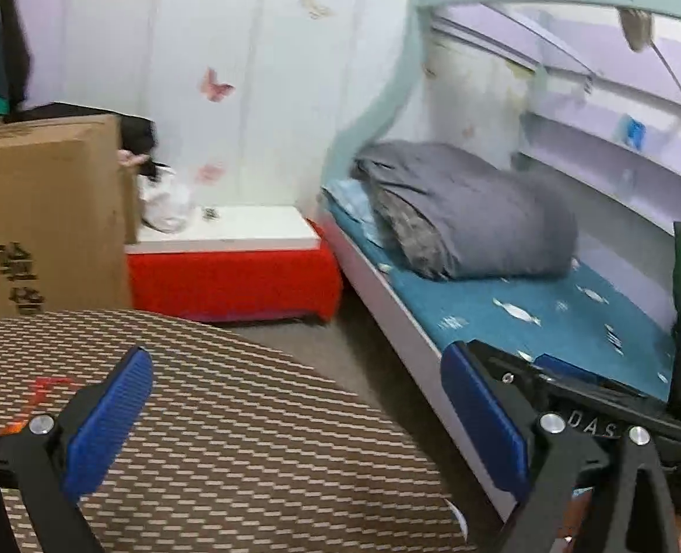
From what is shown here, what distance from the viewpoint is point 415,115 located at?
1.500 meters

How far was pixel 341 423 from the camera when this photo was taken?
294mm

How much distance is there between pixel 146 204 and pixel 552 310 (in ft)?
4.757

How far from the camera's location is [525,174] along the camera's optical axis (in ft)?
4.494

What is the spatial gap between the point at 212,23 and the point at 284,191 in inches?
30.16

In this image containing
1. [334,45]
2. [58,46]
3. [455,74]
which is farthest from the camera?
[455,74]

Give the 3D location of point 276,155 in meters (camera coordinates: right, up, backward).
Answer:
(-0.255, 0.494, -1.384)

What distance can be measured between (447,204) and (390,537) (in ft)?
3.346

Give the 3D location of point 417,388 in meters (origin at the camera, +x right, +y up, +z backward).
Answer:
(0.295, -0.420, -1.276)

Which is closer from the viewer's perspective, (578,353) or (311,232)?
(578,353)

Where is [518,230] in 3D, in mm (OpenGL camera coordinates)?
(625, 147, -1136)

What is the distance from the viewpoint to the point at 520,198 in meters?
1.187

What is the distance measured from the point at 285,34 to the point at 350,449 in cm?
137.1

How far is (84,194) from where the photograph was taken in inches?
22.38

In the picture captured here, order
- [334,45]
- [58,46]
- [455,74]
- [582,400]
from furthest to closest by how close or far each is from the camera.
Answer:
[455,74]
[334,45]
[58,46]
[582,400]

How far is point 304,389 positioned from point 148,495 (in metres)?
0.169

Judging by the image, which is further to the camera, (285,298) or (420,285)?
(285,298)

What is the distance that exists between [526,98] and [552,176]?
467 mm

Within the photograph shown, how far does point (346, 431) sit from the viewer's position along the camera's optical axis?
28.7 centimetres

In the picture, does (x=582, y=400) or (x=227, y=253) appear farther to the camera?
(x=227, y=253)

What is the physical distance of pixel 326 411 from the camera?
0.995ft

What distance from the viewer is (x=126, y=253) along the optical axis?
964 millimetres

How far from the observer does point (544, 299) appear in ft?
3.788
